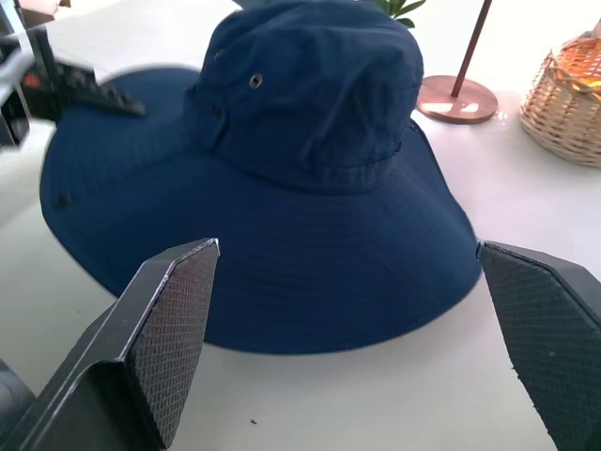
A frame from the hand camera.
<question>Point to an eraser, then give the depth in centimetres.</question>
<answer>There isn't an eraser in this view.</answer>
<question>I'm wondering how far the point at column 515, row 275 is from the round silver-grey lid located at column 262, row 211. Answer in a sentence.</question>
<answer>I can't find the round silver-grey lid in this picture.</answer>
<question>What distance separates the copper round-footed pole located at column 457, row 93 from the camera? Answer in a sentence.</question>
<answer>The copper round-footed pole located at column 457, row 93 sits about 51.4cm away.</answer>
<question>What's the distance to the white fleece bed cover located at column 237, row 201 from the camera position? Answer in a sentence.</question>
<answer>I can't answer that: there isn't a white fleece bed cover in the photo.</answer>
